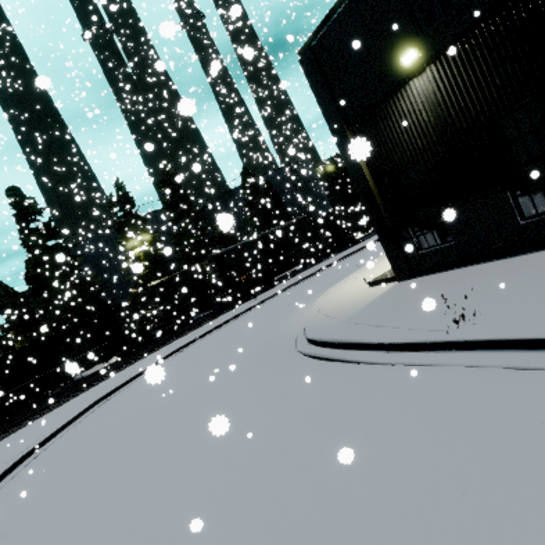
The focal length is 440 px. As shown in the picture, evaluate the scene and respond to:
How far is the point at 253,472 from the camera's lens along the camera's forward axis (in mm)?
6535

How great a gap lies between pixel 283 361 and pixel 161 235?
43258 millimetres

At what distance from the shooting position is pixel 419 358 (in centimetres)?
748

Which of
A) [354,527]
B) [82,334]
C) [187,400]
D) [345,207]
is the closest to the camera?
[354,527]

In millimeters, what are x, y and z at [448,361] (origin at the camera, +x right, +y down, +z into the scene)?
(2805, 1411, 6759)

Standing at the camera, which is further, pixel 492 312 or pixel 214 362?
pixel 214 362

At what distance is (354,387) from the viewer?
7847 mm

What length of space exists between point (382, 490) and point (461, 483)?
0.87m

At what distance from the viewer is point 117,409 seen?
58.1 ft

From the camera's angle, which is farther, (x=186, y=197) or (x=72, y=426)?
(x=186, y=197)

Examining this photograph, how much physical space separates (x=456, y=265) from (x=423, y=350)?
210 inches

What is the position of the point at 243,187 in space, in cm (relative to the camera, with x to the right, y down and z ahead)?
(-349, -1085, 5831)

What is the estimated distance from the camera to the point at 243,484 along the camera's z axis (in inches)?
248

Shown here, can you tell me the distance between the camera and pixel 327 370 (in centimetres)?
956

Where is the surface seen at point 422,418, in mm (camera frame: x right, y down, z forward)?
(1986, 1922, 5632)

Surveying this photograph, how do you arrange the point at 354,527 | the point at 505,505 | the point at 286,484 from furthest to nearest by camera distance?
the point at 286,484, the point at 354,527, the point at 505,505

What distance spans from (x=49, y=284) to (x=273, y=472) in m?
50.3

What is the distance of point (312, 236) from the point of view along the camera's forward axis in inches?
1744

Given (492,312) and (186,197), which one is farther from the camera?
(186,197)

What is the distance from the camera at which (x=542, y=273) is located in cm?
811

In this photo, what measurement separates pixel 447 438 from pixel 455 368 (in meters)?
1.92

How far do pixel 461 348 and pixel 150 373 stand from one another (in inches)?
203

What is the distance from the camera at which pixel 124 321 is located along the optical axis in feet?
127
